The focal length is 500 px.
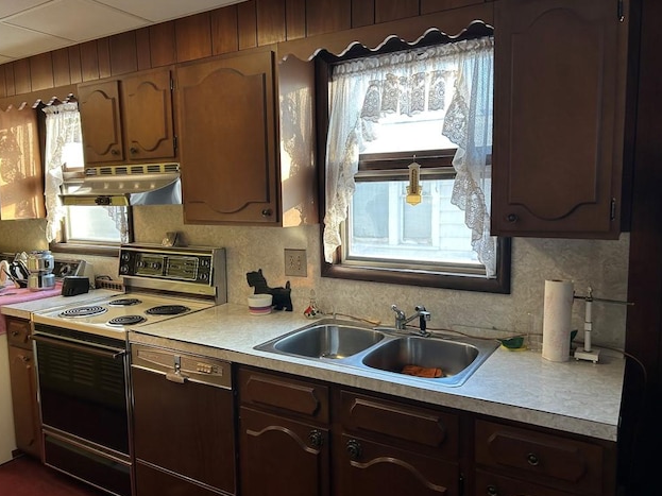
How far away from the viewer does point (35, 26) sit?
2513 mm

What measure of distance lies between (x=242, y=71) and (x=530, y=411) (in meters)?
1.76

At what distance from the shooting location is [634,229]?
1.73 m

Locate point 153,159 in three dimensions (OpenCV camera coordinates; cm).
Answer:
(-92, -46, 259)

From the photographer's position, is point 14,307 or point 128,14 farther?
point 14,307

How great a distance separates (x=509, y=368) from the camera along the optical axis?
5.59 ft

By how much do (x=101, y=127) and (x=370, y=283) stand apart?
172 cm

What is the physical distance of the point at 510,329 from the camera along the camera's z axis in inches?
79.0

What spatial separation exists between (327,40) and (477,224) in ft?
3.12

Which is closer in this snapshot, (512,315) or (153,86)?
(512,315)

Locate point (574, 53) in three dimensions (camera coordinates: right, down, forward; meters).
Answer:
(0.74, -0.59, 1.51)

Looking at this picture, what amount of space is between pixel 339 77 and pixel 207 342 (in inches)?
52.8

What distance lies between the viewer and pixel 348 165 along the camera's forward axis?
2295mm

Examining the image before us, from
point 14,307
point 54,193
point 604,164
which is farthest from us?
point 54,193

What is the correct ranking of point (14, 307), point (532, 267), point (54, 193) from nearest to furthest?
point (532, 267) → point (14, 307) → point (54, 193)

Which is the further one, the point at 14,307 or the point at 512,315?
the point at 14,307

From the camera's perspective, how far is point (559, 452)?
1.38 meters

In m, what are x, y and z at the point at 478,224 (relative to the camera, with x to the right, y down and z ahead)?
(0.59, -0.09, 1.97)

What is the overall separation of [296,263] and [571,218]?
1.37 m

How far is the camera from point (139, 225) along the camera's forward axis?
3187 millimetres

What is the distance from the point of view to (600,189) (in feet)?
4.96

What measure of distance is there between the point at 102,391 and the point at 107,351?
221 mm

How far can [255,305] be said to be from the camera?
2469 mm
